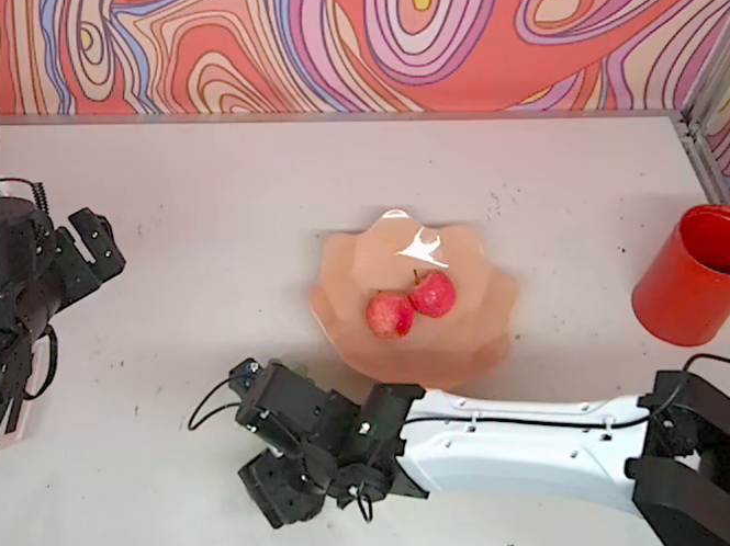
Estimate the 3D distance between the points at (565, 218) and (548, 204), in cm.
3.1
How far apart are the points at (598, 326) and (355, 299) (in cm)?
30.9
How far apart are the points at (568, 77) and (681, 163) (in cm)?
21.0
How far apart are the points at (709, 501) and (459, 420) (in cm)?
16.8
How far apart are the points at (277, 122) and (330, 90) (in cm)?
9.8
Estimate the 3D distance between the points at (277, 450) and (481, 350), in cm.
36.3
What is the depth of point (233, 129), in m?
1.285
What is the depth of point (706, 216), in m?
0.959
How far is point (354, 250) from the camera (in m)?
1.038
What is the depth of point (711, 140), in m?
1.274
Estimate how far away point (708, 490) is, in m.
0.456
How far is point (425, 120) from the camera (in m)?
1.275
